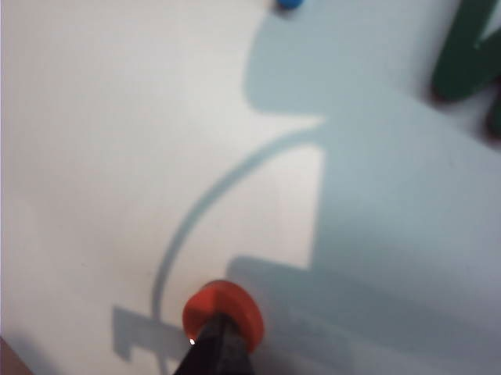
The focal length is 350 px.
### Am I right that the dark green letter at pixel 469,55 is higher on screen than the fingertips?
yes

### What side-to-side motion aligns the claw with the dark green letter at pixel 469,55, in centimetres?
right 4.7 cm

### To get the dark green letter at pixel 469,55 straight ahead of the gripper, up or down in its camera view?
up

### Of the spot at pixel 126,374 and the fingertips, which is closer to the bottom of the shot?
the spot at pixel 126,374

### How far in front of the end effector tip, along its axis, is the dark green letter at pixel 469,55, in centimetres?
approx. 0.6 cm

